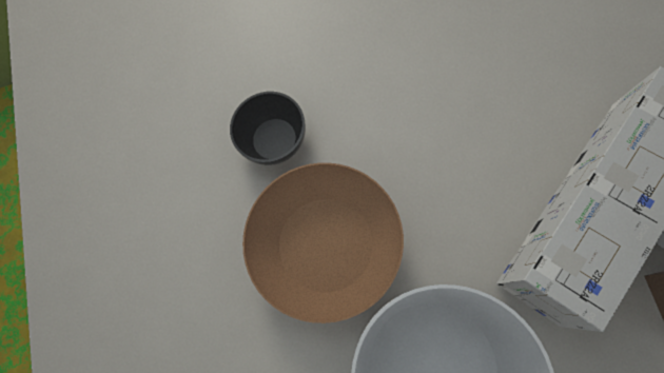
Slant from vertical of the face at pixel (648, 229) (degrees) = 90
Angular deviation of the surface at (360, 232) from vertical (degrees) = 90
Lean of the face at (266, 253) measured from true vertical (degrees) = 43
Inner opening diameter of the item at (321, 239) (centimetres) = 15
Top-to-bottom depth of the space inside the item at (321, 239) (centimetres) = 4
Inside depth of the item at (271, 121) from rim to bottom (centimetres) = 3
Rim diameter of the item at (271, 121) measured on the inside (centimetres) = 8
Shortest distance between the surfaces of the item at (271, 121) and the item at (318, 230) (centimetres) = 2
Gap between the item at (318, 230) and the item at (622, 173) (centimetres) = 10
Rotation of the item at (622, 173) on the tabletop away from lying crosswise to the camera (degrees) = 54
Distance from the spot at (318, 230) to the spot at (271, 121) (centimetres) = 14
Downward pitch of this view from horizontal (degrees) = 72
